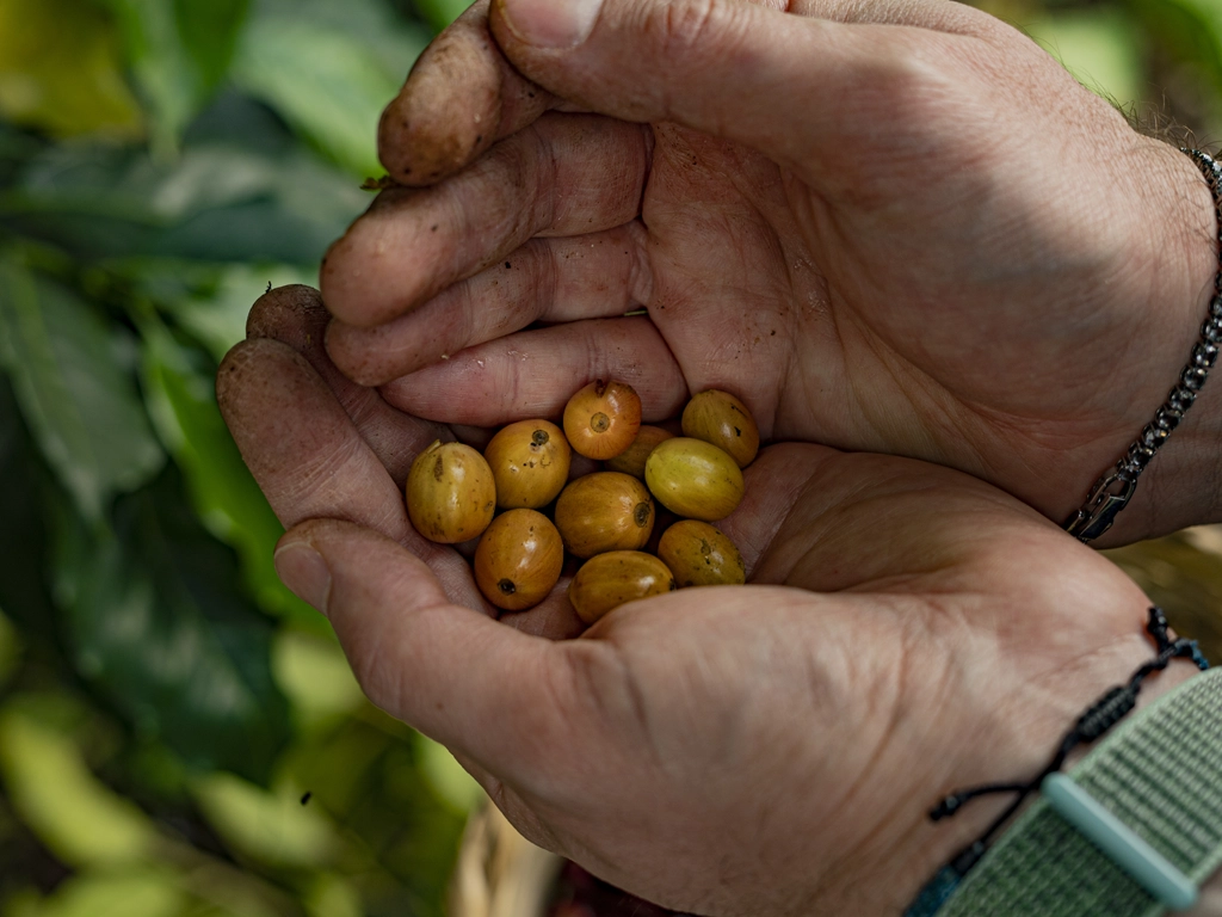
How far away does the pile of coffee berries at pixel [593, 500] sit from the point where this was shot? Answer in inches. Approximately 9.4 inches
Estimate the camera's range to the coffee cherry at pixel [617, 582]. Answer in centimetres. Approximately 22.0 centimetres
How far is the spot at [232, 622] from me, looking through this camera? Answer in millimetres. Approximately 264 millimetres
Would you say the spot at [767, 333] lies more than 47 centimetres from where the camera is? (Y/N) N
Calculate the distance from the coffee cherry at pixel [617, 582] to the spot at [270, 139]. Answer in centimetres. Approximately 13.3 centimetres
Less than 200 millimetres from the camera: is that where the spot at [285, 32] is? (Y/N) N
